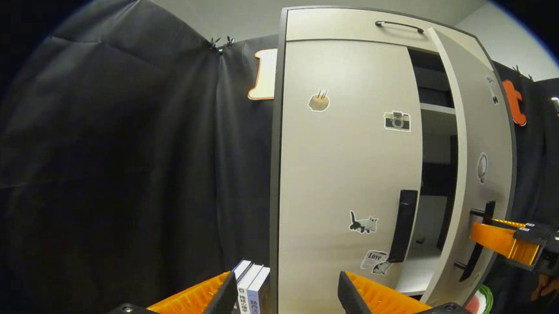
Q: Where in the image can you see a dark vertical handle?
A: [403, 226]
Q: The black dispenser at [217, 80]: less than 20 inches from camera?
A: I'd need a view that shows the black dispenser, and this one doesn't.
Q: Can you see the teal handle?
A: no
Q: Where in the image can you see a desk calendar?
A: This image doesn't seem to have a desk calendar in it.
